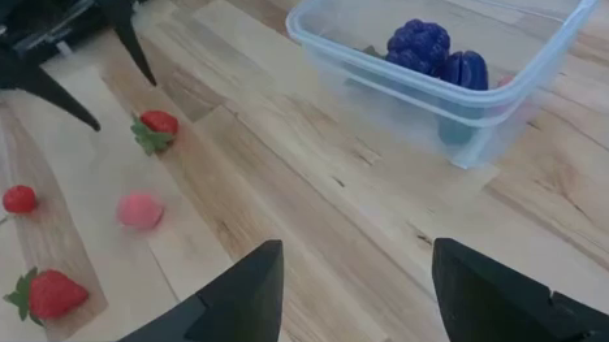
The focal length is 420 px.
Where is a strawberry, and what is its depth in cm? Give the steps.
Location: (47, 295)
Endpoints: (29, 273), (62, 315)
Size in pixels = sqrt((62 - 29)^2 + (315 - 273)^2) = 53 px
Real size ≈ 3.8 cm
Distance = focal length * real size / size in pixels = 420 * 3.8 / 53 = 30.1 cm
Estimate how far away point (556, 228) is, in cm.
25.2
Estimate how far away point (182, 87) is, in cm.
43.4
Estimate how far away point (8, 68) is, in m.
0.309
